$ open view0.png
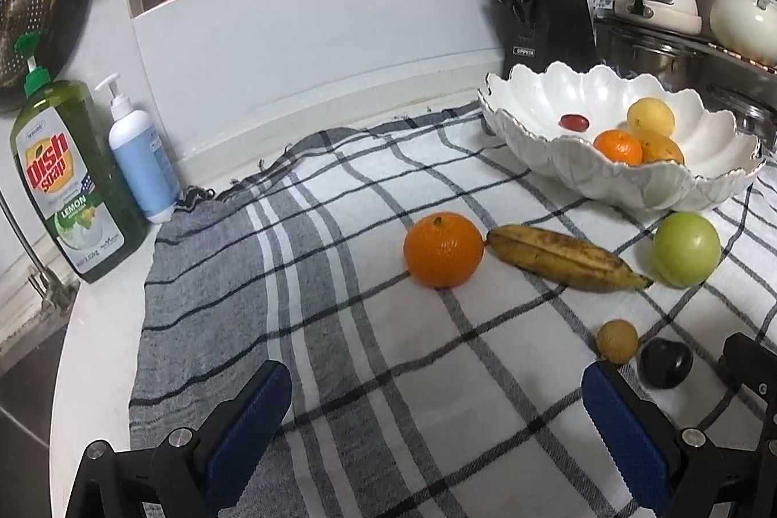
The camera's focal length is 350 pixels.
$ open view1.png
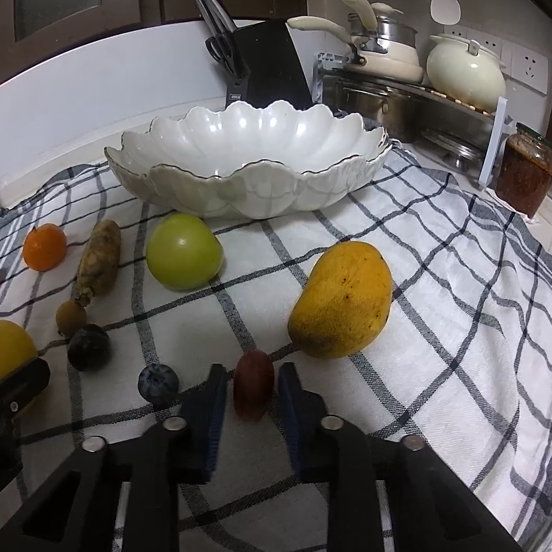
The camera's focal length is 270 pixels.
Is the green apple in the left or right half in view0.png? Right.
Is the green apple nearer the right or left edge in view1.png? Left.
